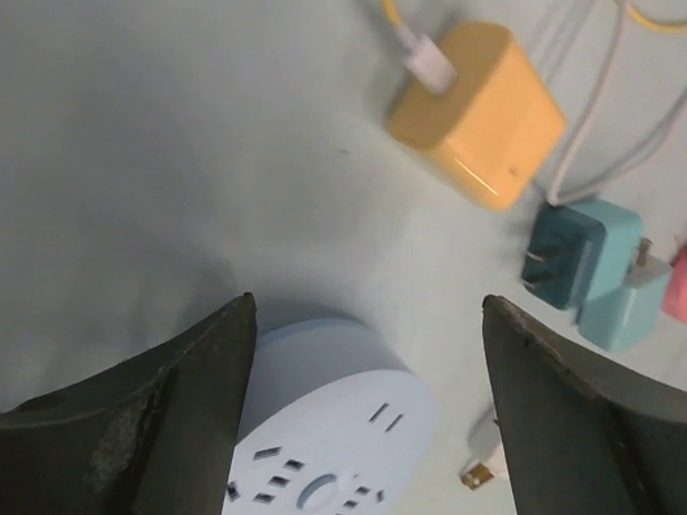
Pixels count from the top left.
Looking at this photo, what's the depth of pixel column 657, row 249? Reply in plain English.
The range from the camera to pixel column 657, row 249 is 0.300 meters.
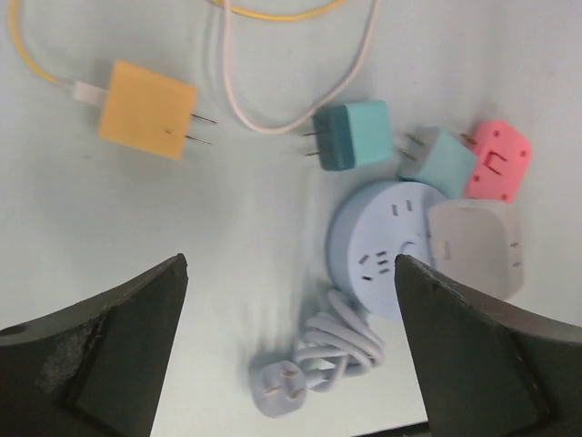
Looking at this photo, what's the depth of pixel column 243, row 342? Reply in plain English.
The range from the camera to pixel column 243, row 342 is 0.249 meters.
